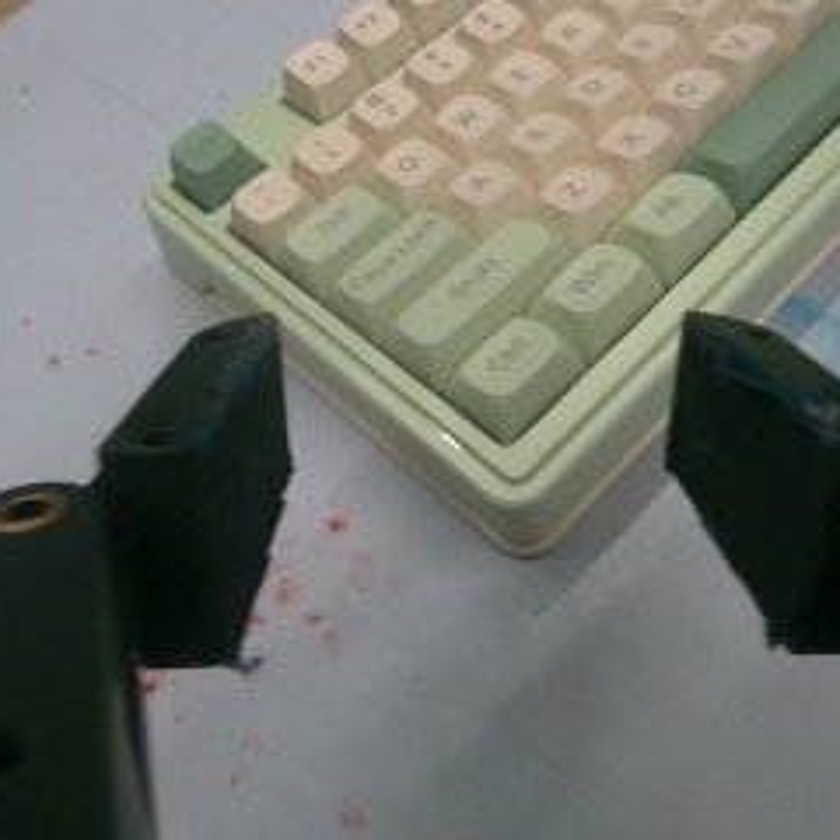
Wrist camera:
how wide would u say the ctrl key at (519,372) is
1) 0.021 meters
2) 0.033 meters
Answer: 1
